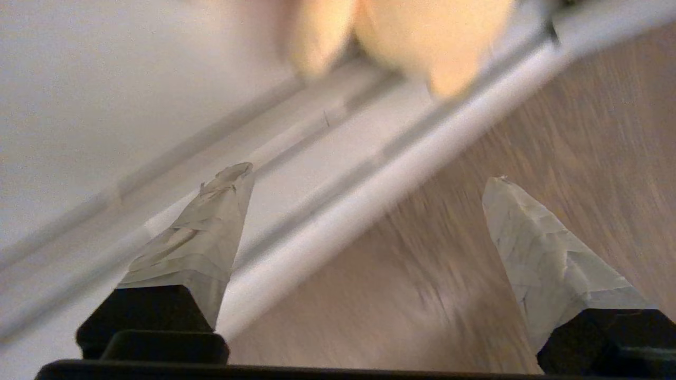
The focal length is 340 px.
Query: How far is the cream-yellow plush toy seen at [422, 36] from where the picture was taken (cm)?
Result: The camera is 17.6 cm from the cream-yellow plush toy seen at [422, 36].
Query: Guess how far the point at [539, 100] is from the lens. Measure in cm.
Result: Around 37.4 cm.
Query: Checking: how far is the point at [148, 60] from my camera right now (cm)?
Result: Around 17.5 cm.
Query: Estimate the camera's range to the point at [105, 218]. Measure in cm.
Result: Depth: 16.9 cm.
